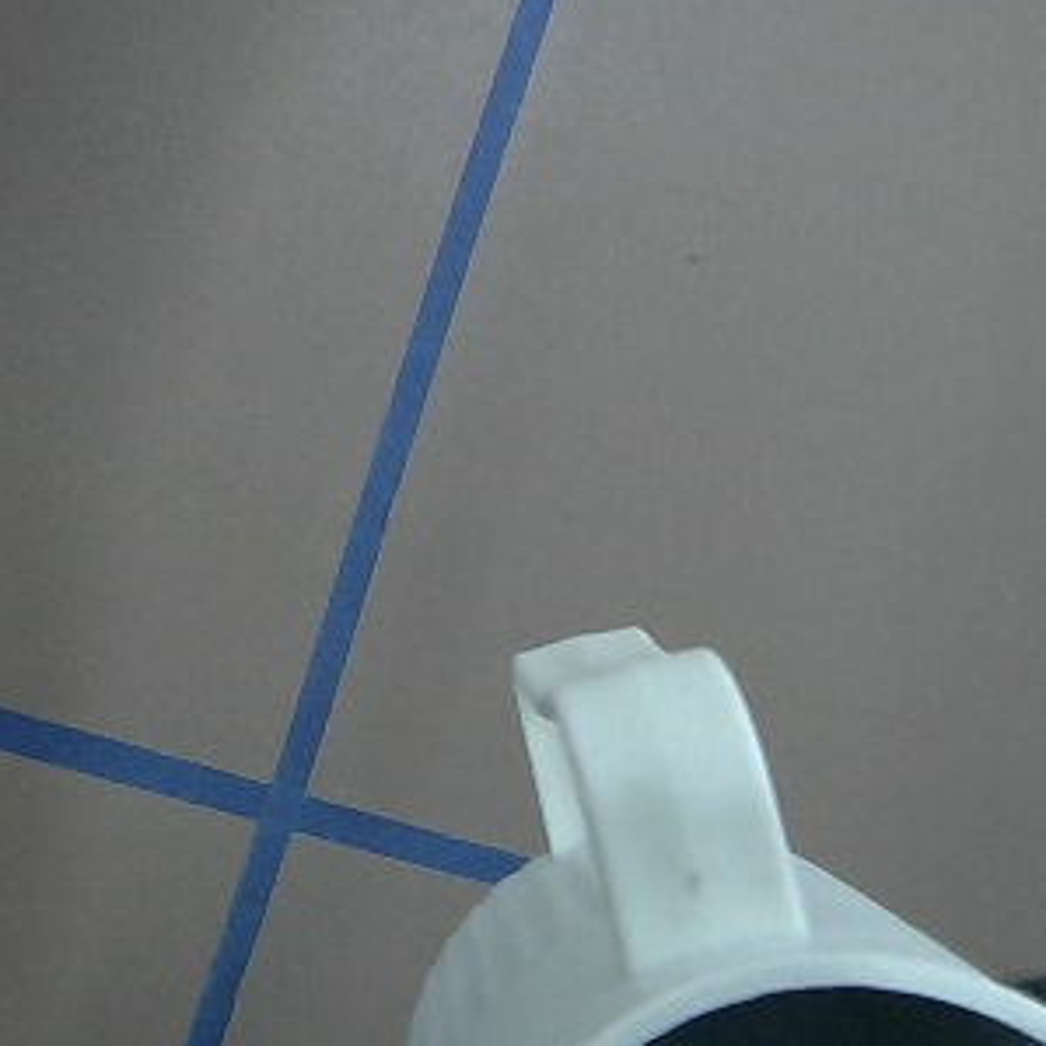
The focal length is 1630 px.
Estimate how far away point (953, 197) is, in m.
0.525
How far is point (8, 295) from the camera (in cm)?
39.9
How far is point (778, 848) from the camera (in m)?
0.178
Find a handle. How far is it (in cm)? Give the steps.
Pixel: (645, 757)
Edges: (620, 631), (695, 955)
Size in pixels = √((695 - 620)² + (955 - 631)²) = 333 px
Physical size ≈ 3.8 cm
Depth = focal length × physical size / size in pixels = 1630 × 3.8 / 333 = 18.6 cm
